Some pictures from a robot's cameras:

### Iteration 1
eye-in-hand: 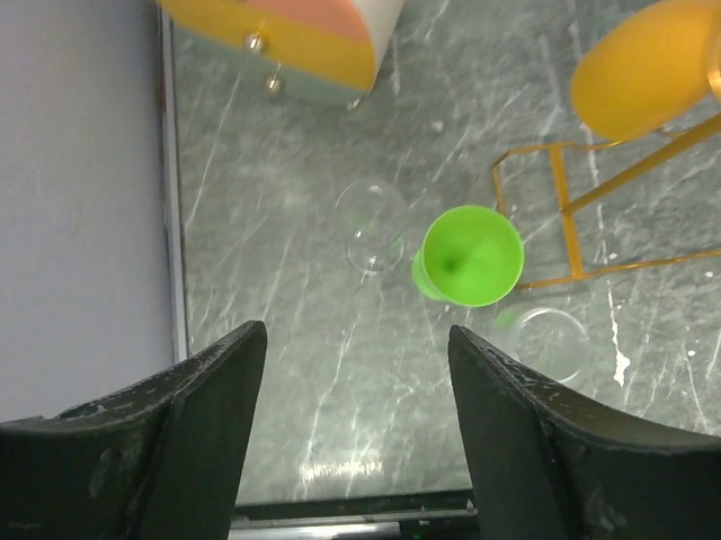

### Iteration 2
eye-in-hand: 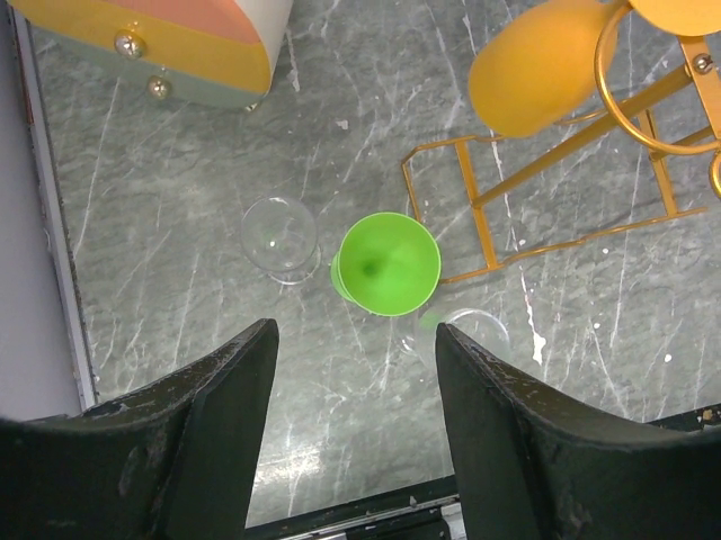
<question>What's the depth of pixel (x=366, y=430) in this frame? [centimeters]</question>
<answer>51 cm</answer>
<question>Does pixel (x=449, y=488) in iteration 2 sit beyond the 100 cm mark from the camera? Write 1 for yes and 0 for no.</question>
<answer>0</answer>
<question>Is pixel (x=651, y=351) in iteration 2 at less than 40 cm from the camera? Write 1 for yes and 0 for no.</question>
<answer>0</answer>
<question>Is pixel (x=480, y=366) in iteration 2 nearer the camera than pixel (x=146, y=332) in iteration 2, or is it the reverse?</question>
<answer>Pixel (x=480, y=366) in iteration 2</answer>
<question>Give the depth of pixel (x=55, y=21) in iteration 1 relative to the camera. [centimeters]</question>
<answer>40 cm</answer>
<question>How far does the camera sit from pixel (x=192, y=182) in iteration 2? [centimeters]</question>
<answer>50 cm</answer>
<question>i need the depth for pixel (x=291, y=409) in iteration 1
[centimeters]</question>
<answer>52 cm</answer>
